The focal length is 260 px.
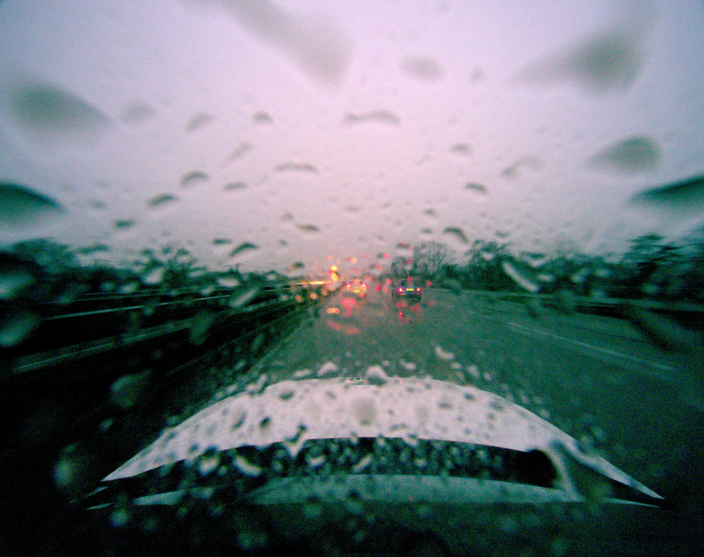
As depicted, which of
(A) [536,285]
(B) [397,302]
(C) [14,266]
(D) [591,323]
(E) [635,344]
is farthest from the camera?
(C) [14,266]

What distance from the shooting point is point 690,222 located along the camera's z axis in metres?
18.3

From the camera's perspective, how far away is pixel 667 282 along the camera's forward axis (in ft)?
61.6

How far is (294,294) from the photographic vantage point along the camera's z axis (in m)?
14.0

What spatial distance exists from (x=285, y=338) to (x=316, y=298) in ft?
40.3

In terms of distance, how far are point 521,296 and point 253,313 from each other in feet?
61.9

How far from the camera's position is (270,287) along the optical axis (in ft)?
43.1

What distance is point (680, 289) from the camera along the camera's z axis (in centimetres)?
1625

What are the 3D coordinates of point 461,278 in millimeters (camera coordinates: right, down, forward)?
(16644, 292, 41911)

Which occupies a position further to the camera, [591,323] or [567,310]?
[567,310]

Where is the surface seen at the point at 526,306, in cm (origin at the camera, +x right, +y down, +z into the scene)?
(873, 151, 1354)

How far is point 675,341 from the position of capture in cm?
595

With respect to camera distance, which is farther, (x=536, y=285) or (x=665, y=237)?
(x=665, y=237)

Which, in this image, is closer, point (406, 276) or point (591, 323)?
point (591, 323)

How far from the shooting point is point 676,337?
21.0 feet

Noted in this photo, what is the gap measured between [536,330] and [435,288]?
9304mm

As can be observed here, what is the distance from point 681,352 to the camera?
5.18 m

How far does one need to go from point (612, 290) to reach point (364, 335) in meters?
26.2

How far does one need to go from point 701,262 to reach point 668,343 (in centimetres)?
1955

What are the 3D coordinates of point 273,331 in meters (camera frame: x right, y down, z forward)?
(-2.47, 1.61, 7.84)

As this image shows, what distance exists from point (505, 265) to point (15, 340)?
40359 mm

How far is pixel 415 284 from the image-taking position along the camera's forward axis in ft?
54.9

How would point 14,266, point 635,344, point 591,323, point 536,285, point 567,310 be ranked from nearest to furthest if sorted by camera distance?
point 635,344 < point 591,323 < point 567,310 < point 536,285 < point 14,266
